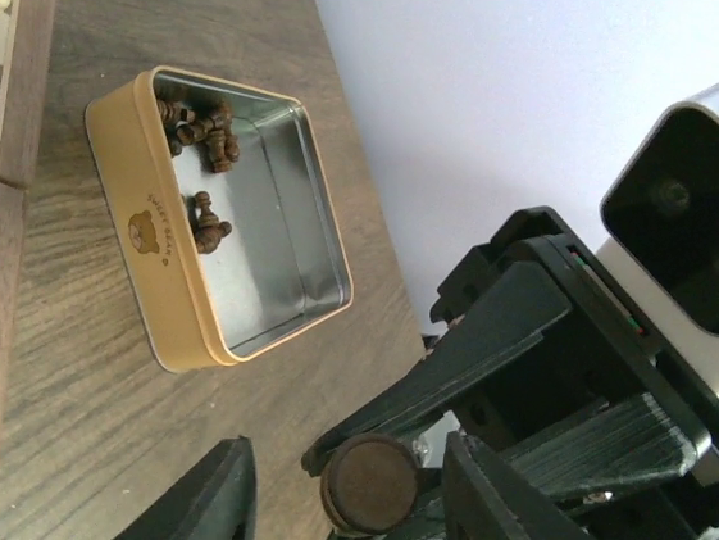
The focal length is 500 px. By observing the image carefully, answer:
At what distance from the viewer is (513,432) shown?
0.527 feet

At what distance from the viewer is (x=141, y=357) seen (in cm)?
30.3

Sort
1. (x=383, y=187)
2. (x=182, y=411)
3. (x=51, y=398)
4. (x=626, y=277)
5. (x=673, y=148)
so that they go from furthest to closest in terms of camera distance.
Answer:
(x=383, y=187), (x=182, y=411), (x=51, y=398), (x=626, y=277), (x=673, y=148)

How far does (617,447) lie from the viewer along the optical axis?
0.388 ft

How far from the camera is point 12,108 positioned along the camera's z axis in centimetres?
23.6

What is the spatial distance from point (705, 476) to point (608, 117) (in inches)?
23.05

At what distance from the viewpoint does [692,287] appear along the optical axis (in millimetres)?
122

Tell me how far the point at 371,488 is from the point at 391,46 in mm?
676

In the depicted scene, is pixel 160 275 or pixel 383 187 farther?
pixel 383 187

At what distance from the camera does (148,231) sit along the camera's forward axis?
0.291 metres

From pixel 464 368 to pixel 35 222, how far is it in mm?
245

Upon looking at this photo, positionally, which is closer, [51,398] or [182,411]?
[51,398]

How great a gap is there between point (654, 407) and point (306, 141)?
36.9 cm

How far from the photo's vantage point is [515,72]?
0.640 meters

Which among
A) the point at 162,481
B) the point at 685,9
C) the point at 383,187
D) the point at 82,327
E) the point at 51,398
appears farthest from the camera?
the point at 383,187

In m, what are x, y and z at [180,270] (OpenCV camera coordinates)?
(-0.105, 0.000, 0.292)

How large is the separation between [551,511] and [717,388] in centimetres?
10.7

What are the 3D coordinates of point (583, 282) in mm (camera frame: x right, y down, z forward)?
(65, 4, 146)

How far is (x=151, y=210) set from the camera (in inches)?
11.26

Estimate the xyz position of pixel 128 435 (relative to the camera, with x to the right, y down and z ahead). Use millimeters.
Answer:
(-133, 96, 283)

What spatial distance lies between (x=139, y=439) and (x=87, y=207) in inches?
5.51

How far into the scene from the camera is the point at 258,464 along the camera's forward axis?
1.228 ft

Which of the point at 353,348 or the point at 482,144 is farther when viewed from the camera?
the point at 482,144
